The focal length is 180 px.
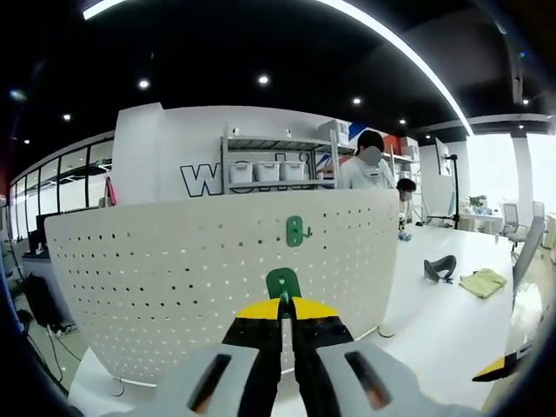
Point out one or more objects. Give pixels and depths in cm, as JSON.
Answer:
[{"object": "flat green hook", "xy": [282, 282], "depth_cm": 13.4}, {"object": "curved white perforated plate", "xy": [174, 277], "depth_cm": 20.1}]

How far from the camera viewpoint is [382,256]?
346 millimetres

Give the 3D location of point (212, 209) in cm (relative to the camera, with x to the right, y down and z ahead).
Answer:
(-8.6, -0.4, 21.5)

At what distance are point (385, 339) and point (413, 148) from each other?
476.1 centimetres

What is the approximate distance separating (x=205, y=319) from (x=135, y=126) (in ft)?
9.261

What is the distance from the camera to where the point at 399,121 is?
329.6 cm

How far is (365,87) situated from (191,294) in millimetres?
3367

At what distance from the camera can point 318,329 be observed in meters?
0.067

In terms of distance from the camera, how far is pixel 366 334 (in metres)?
0.369

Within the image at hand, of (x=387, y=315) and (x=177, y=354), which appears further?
(x=387, y=315)

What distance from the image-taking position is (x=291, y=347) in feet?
0.917

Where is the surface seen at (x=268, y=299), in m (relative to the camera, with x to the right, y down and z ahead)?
(-0.020, 0.129, 0.253)

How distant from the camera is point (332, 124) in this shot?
2609 mm

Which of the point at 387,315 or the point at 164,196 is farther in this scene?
the point at 164,196

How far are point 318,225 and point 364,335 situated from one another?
0.353 meters

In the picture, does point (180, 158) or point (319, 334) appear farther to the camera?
point (180, 158)

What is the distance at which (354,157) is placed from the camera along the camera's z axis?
151.5 centimetres

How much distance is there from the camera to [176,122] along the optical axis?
83.45 inches
